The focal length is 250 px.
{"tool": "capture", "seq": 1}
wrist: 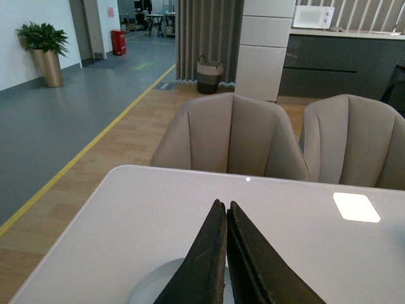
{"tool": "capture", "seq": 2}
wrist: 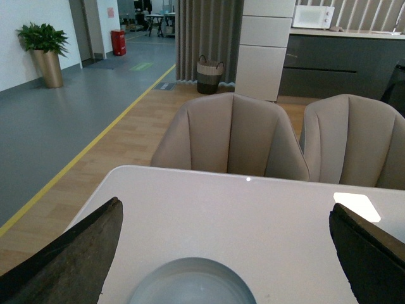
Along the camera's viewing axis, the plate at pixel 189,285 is 0.429 meters out.
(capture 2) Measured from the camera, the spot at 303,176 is 0.749 meters away.
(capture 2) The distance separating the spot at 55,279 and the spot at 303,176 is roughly 0.765 meters.
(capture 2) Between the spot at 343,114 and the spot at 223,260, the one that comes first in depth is the spot at 223,260.
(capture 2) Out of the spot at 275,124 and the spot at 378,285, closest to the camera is the spot at 378,285.
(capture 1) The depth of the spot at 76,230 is 0.542 meters.
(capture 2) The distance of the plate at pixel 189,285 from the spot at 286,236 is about 0.234 meters.
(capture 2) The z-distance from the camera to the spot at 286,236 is 0.538 meters.
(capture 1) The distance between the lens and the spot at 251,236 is 0.077 meters.
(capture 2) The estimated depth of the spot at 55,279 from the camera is 0.061 meters.
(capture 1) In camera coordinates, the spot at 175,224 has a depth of 0.561 meters.
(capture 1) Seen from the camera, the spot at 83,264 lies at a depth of 0.471 meters.
